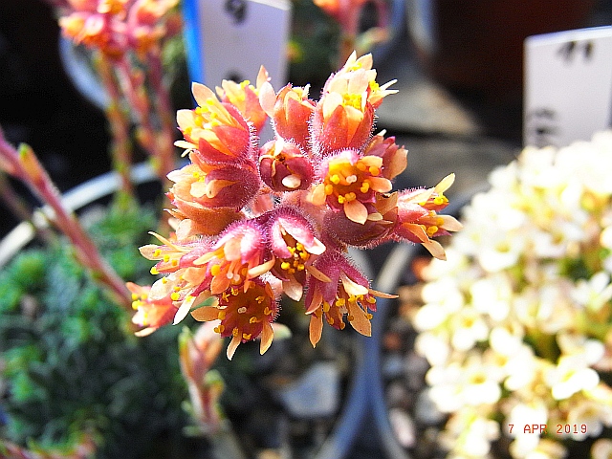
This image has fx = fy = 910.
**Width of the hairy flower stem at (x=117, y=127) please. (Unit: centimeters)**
0.3 centimetres

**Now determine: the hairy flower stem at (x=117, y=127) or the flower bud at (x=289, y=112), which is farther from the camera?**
the hairy flower stem

